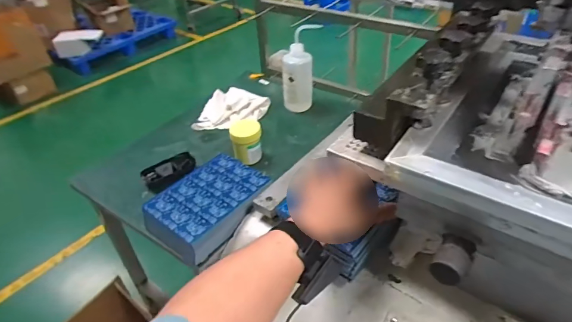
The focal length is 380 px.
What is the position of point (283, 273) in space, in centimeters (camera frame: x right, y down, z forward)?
(-0.2, 12.8, 42.5)

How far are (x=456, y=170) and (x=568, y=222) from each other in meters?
0.101

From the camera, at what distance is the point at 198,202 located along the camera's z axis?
2.158 ft

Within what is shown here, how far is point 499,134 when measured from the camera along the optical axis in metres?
0.448

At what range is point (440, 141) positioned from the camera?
1.477 feet

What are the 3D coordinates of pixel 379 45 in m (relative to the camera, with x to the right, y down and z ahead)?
(0.527, -0.651, 2.127)

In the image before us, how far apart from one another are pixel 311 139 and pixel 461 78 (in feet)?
1.362

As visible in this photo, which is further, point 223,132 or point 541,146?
point 223,132

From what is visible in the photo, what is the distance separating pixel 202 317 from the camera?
0.351m

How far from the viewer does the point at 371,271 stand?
0.564 metres

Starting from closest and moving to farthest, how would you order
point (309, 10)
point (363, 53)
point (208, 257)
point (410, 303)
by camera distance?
point (410, 303), point (208, 257), point (309, 10), point (363, 53)

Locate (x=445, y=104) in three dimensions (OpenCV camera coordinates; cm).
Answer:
(20.4, -7.2, 48.1)

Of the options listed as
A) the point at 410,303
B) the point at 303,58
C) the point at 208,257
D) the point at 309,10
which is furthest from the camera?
the point at 309,10

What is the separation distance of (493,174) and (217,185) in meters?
0.449

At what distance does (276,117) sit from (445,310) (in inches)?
24.23

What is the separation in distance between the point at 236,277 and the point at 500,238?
0.284 m

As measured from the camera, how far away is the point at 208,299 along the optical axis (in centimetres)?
35.9

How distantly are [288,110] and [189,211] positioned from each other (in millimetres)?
441

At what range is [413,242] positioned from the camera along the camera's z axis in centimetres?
57.8

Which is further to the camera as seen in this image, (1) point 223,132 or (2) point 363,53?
(2) point 363,53

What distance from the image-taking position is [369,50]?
214.7cm

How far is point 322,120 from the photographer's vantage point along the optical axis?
0.944m

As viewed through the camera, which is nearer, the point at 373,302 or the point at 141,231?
the point at 373,302
